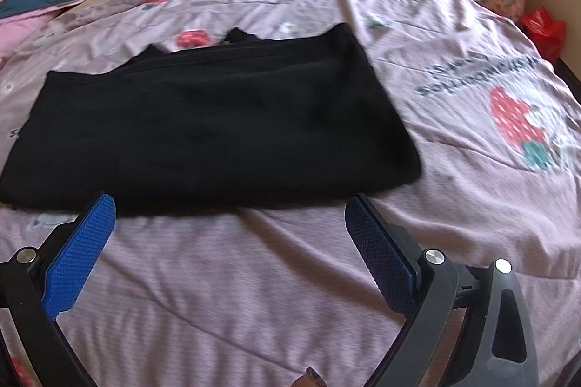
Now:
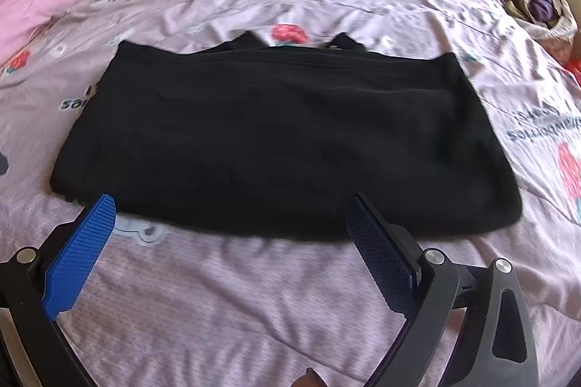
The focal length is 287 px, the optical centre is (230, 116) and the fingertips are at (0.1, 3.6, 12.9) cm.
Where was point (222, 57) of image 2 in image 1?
[126, 71]
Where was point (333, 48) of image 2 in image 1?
[225, 43]
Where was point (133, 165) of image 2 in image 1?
[51, 170]
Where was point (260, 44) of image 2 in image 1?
[160, 53]
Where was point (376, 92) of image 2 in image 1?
[253, 75]
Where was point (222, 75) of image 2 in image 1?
[121, 86]
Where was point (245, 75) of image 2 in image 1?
[139, 82]
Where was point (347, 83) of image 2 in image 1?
[231, 72]
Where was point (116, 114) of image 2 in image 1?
[43, 133]
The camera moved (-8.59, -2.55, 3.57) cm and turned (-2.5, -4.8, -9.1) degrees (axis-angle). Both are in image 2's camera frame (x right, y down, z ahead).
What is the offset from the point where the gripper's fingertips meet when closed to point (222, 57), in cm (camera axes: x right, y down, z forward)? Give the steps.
In image 1: (126, 71)
Lens distortion: too large to triangulate
Depth ~ 33.4 cm
Right of the camera = (x - centre x) * depth / focal length = (222 - 230) * 33.4 / 287 = -0.9 cm
Down from the camera = (y - centre y) * depth / focal length = (57 - 116) * 33.4 / 287 = -6.9 cm
From the fingertips = (right, down, depth) - fingertips = (-0.9, -6.9, 33.4) - (0.1, 3.6, 12.9) = (-1.0, -10.5, 20.5) cm
If I closed now, would that point be between the fingertips? no
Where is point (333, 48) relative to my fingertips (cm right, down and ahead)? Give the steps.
In image 1: (225, 43)
Lens distortion: too large to triangulate
Depth ~ 33.1 cm
Right of the camera ~ 12.8 cm
Down from the camera ~ -8.5 cm
From the fingertips = (right, down, depth) - fingertips = (12.8, -8.5, 33.1) - (0.1, 3.6, 12.9) = (12.7, -12.1, 20.2) cm
If I closed now, would that point be between the fingertips? no
